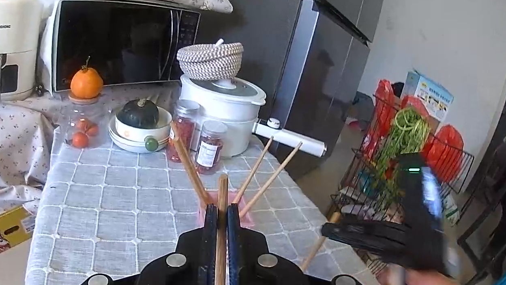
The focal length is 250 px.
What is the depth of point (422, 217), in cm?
15.3
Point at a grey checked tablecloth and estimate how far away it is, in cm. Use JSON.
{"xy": [127, 206], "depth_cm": 44.5}
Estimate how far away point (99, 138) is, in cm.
61.1
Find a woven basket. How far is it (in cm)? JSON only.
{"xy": [211, 60], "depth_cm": 58.2}
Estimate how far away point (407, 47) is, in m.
2.057
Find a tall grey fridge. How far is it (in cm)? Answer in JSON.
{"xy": [309, 19], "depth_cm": 66.2}
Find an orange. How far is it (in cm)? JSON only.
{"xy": [86, 83], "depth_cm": 49.5}
